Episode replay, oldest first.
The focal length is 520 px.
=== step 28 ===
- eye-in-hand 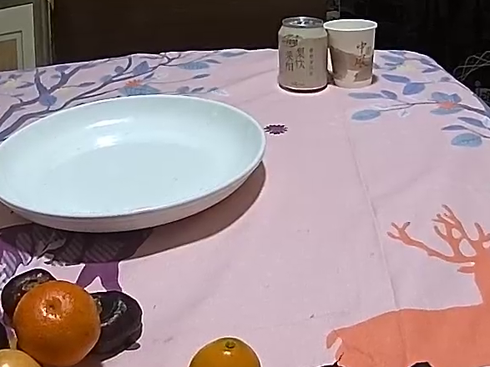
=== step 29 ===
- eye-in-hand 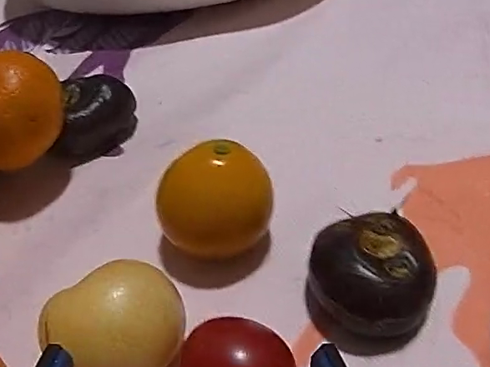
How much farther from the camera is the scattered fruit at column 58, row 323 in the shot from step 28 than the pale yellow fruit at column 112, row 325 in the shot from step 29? 5.2 in
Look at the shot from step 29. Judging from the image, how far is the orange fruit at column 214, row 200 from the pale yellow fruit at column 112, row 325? ~2.0 in
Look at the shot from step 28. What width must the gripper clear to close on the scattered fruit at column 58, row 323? ~1.8 in
